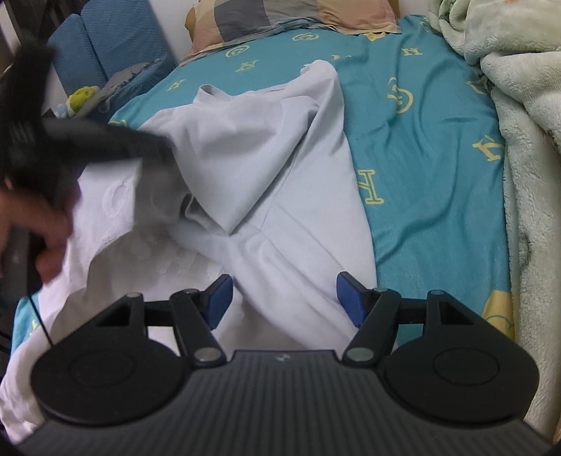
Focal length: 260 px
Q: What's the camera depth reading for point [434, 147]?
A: 26.8 cm.
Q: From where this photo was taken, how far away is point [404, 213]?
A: 21.1 cm.
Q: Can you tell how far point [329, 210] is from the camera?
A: 20.1 cm.
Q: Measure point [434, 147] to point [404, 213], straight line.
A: 12.5 cm.
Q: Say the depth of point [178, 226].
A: 21.6 cm.
